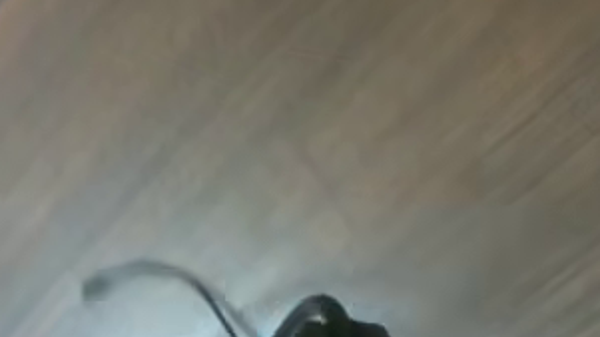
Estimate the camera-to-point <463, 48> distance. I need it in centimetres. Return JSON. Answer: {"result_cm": 36.1}
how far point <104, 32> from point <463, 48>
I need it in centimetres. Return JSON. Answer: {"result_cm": 28.4}
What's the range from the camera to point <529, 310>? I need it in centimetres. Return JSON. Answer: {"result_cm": 34.1}
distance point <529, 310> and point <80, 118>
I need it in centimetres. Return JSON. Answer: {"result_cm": 35.6}
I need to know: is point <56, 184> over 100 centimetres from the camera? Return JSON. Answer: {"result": false}
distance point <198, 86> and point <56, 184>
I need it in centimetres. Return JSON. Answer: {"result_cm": 15.3}
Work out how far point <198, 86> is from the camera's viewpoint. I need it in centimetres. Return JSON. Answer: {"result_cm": 45.5}
